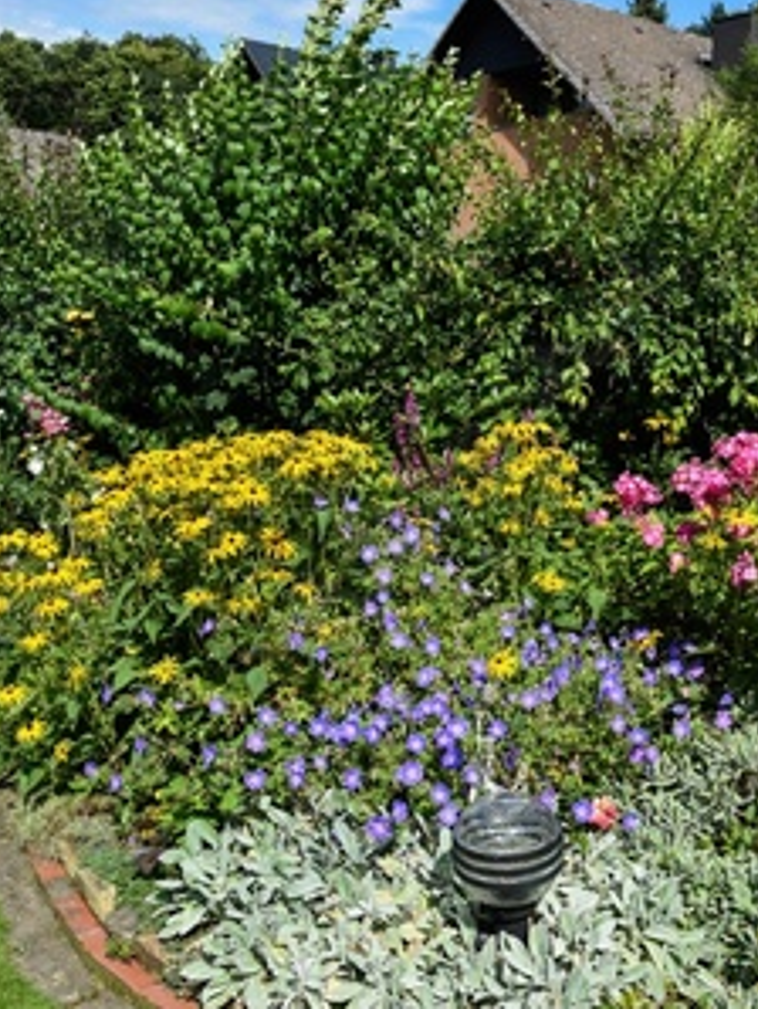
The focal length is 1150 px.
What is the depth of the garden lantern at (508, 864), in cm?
304.1
